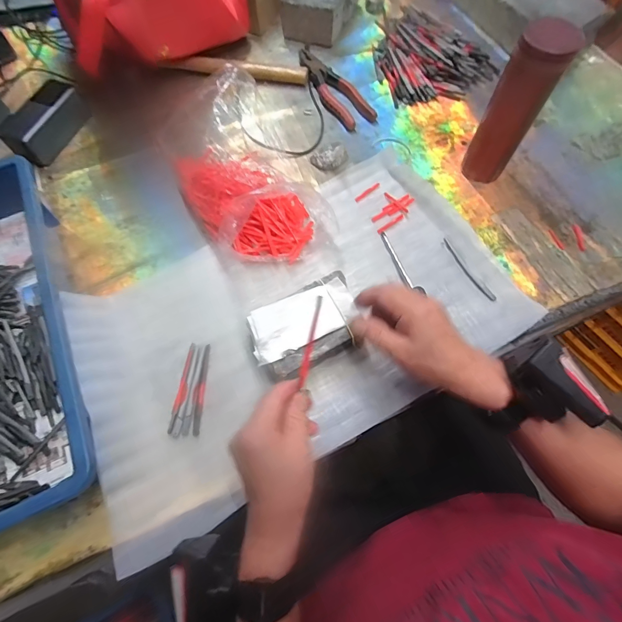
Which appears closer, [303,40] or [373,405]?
[373,405]

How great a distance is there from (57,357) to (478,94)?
743mm

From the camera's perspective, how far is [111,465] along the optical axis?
0.37m

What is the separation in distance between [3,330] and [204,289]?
239 mm

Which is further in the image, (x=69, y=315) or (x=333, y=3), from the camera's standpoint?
(x=333, y=3)

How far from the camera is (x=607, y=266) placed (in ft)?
1.55

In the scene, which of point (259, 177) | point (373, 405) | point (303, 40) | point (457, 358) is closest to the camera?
point (457, 358)

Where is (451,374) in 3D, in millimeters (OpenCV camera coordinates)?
(116, 53, 301)

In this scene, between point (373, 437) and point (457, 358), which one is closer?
point (457, 358)

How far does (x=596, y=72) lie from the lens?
62.1 cm

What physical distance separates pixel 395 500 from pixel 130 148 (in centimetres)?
62.4

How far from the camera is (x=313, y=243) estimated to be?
49.0 centimetres

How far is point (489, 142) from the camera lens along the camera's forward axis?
0.49 m

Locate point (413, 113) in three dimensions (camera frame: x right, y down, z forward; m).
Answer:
(0.167, -0.325, 0.597)

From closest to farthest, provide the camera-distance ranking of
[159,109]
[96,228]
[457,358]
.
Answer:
[457,358]
[96,228]
[159,109]

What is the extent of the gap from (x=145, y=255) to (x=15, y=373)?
20.1 centimetres

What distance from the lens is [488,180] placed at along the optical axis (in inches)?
21.01

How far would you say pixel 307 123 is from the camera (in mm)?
590

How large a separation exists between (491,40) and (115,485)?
2.952 feet

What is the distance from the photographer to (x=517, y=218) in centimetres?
50.7

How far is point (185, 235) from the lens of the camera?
19.95 inches

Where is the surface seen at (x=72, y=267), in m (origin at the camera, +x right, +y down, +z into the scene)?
(-0.317, -0.058, 0.485)

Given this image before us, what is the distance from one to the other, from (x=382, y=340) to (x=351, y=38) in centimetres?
63.7
